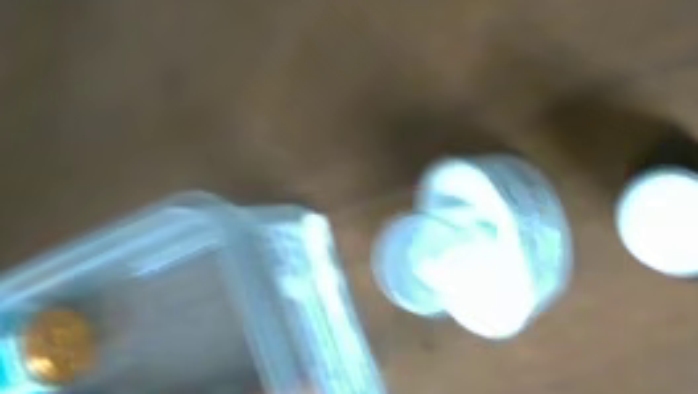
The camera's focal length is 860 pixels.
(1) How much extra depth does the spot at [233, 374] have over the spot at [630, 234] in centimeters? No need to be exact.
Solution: about 19 cm
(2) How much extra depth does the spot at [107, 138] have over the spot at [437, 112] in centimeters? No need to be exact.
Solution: about 8 cm
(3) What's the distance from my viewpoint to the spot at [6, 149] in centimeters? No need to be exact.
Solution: about 51 cm
